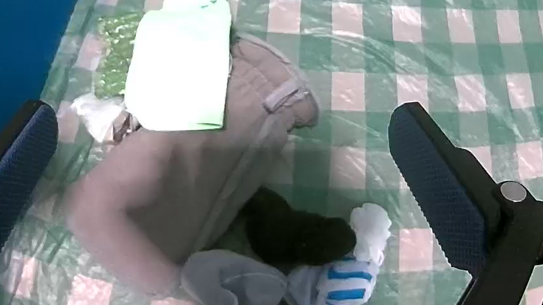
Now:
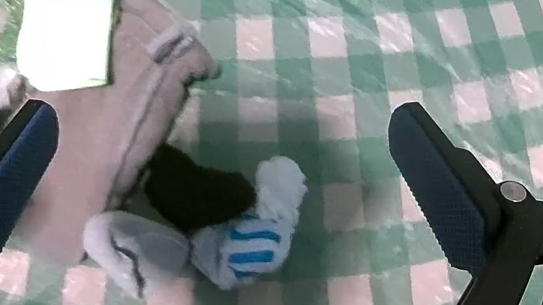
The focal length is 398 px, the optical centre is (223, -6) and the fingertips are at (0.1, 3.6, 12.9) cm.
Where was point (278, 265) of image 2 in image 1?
[365, 302]
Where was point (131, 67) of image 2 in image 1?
[243, 114]
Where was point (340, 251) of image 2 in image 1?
[410, 289]
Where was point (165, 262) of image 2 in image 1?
[264, 299]
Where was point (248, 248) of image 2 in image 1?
[344, 286]
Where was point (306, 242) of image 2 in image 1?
[385, 281]
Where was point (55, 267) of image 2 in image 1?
[140, 298]
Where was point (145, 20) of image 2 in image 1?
[260, 69]
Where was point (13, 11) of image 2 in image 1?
[115, 44]
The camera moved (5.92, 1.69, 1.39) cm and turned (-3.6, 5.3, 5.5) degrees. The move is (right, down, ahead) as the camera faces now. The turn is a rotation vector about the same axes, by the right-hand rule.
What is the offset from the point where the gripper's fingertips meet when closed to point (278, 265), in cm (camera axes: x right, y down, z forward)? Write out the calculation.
Match in image 1: (365, 302)
Lens distortion: too large to triangulate
Estimated depth ≈ 19.2 cm
Right of the camera ≈ 3.2 cm
Down from the camera ≈ 15.9 cm
From the fingertips = (right, down, depth) - fingertips = (3.2, 15.9, 19.2) - (0.1, 3.6, 12.9) = (3.1, 12.3, 6.3) cm
Between the fingers? no
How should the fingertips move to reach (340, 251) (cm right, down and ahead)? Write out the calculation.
Match in image 1: (410, 289)
Lens distortion: too large to triangulate
Estimated depth ≈ 22.2 cm
Right of the camera ≈ 8.0 cm
Down from the camera ≈ 17.6 cm
From the fingertips = (right, down, depth) - fingertips = (8.0, 17.6, 22.2) - (0.1, 3.6, 12.9) = (7.9, 14.0, 9.3) cm
Between the fingers? no
